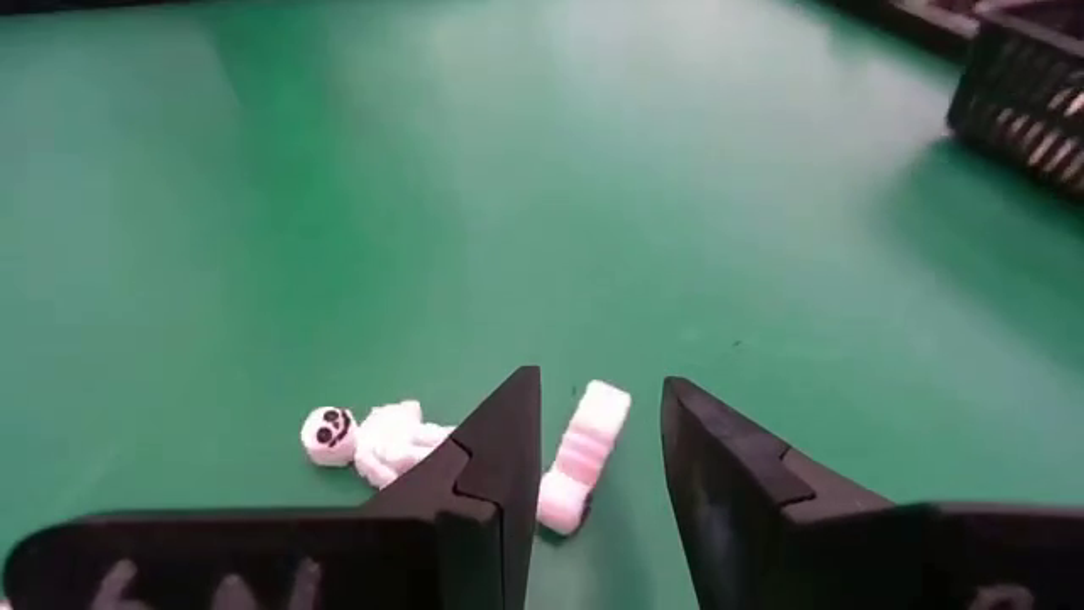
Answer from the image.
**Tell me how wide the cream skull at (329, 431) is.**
12 millimetres

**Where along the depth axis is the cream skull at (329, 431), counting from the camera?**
124 millimetres

